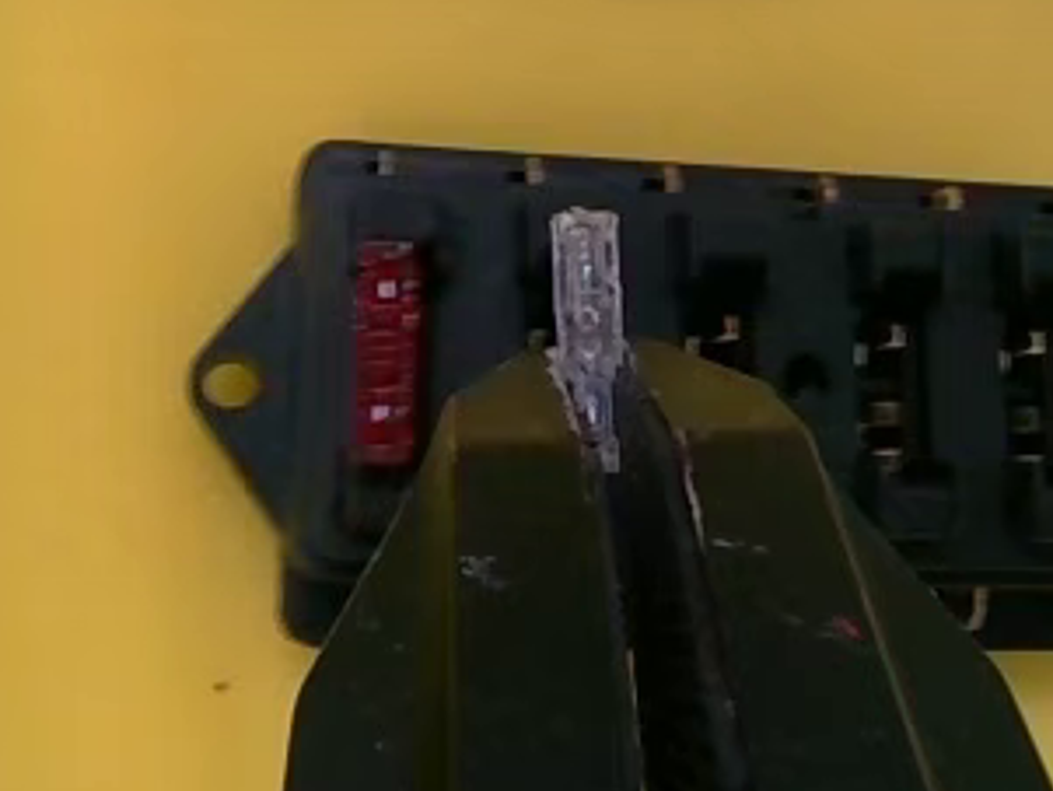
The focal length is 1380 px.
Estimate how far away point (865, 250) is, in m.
0.13
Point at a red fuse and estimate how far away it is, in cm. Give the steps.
Location: (386, 274)
Endpoints: (385, 467), (389, 243)
Size in the image = √((389 - 385)² + (467 - 243)²) = 224 px
Physical size ≈ 1.9 cm
Depth = focal length × physical size / size in the image = 1380 × 1.9 / 224 = 11.7 cm
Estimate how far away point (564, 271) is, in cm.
11.2
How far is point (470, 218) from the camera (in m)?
0.12
